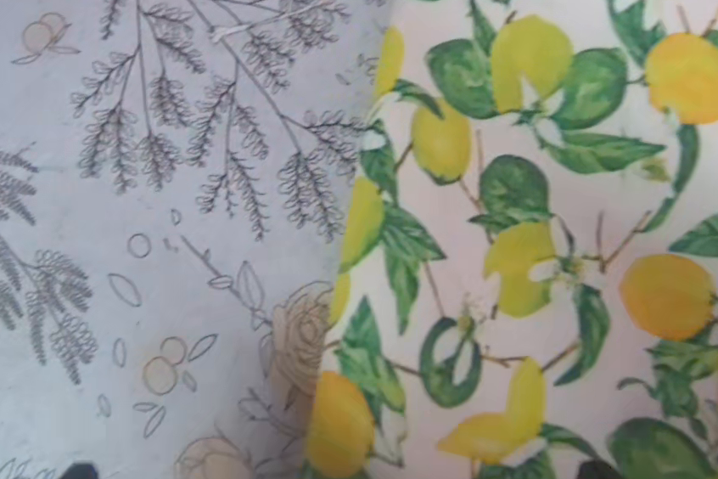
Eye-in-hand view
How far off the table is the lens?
It's 0.156 m up.
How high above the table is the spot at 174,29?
Its height is 0.000 m.
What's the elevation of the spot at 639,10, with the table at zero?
It's 0.022 m up.
